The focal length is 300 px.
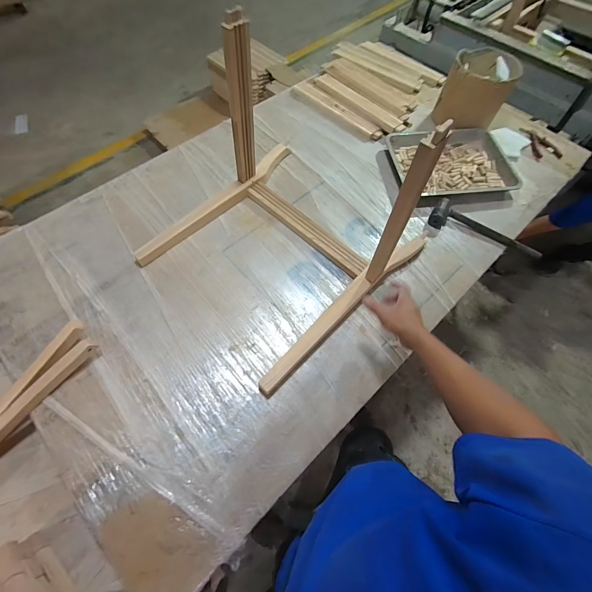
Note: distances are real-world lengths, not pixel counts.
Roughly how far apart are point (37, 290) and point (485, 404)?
981mm

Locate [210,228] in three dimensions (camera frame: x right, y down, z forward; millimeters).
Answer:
(-250, -198, 889)

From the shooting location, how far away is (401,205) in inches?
21.87

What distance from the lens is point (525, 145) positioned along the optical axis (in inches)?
42.04

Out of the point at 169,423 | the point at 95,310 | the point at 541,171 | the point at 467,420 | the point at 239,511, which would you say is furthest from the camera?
the point at 541,171

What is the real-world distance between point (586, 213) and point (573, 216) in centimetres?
4.7

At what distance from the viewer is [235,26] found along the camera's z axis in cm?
57.9

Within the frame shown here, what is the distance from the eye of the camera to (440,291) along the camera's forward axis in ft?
2.714

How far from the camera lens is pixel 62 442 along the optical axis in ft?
2.119

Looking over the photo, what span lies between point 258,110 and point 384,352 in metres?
0.962

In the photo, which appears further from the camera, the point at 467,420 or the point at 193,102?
the point at 193,102

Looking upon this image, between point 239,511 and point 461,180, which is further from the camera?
point 461,180

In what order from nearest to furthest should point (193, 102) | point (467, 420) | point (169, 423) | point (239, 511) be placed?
point (467, 420) < point (239, 511) < point (169, 423) < point (193, 102)

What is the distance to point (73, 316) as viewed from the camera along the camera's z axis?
2.440ft

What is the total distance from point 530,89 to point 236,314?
1.569 meters

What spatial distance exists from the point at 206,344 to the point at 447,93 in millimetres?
1150

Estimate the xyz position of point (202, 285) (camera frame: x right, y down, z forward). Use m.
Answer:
(-0.247, -0.027, 0.803)

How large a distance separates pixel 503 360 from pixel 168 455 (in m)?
1.601

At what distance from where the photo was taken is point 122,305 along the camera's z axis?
770mm

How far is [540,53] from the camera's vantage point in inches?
49.41

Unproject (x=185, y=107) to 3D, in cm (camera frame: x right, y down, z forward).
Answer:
(-74.8, -127.9, 204.8)

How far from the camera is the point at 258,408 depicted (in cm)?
67.6

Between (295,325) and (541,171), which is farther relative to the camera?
(541,171)
